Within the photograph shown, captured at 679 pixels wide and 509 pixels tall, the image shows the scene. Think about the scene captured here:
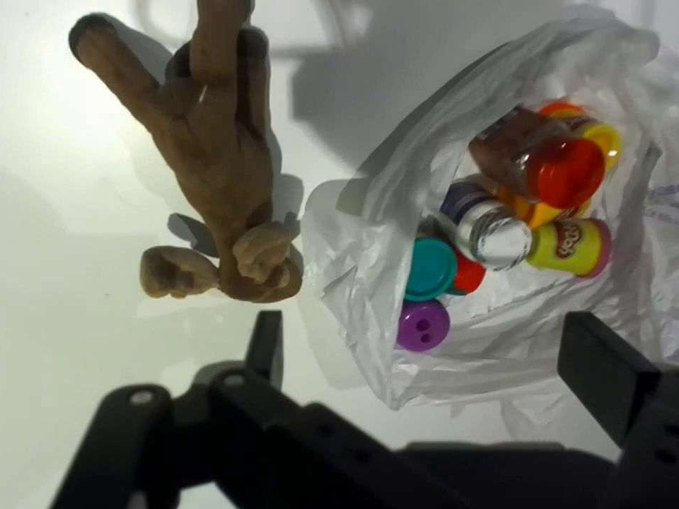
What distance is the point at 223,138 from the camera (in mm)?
294

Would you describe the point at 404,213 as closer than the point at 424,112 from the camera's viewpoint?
Yes

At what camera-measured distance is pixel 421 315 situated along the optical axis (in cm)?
39.7

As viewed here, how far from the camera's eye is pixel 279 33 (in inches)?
13.74

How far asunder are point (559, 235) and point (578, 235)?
16 millimetres

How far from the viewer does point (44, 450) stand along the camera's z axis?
1.516ft

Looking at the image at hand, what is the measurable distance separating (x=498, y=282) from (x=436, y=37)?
8.37 inches

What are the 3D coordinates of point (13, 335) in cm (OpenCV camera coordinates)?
(-26.0, 6.5, 40.6)

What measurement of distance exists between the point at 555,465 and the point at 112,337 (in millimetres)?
402

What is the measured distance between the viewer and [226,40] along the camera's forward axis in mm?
295

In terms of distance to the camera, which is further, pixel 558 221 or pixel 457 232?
pixel 558 221

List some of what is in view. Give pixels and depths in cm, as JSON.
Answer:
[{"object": "white bag", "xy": [521, 325], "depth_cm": 47.0}, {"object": "teal-lidded tub", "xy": [430, 269], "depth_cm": 39.1}, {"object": "brown plush", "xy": [217, 153], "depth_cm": 29.5}, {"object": "desk", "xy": [48, 338], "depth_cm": 41.4}]

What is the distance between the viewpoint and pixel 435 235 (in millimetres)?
413

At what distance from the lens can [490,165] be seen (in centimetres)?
37.4

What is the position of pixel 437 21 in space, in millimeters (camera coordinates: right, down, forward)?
(68, -163, 365)

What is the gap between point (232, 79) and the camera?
0.294 meters

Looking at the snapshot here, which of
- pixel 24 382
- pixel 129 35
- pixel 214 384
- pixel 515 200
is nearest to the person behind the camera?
pixel 214 384

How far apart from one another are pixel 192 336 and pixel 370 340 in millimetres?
163
